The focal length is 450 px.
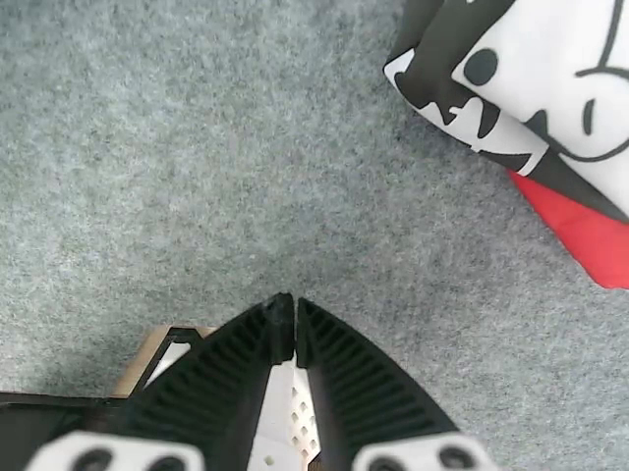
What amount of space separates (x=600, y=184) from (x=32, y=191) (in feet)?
0.744

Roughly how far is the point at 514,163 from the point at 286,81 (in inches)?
3.68

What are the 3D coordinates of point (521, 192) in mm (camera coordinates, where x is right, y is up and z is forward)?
(85, 16, 181)

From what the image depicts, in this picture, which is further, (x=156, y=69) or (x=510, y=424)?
(x=510, y=424)

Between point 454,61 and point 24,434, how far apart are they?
0.278 metres

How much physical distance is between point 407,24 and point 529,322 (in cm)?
15.9

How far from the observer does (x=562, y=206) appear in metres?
0.173

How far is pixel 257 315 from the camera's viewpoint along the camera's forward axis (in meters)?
0.121

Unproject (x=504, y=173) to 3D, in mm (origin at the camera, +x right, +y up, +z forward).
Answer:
(85, 26, 195)

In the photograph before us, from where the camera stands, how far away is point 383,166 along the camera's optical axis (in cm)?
19.6

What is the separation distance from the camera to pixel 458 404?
24.9 cm

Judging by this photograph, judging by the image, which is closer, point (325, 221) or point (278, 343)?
point (278, 343)

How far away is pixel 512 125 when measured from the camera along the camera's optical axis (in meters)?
0.149

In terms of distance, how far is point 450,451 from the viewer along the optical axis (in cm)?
7.4

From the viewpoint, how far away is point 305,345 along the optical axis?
0.391 feet

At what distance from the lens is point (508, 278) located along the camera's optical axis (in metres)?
0.217

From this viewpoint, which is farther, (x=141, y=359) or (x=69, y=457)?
(x=141, y=359)

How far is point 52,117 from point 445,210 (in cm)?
17.7

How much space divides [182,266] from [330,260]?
7.3 centimetres

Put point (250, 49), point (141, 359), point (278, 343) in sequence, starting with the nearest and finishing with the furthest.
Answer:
1. point (278, 343)
2. point (250, 49)
3. point (141, 359)

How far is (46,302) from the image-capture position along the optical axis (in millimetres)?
230

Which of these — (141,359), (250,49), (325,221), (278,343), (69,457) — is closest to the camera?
(69,457)

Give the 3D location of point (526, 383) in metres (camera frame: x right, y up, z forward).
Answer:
(0.117, -0.082, 0.242)
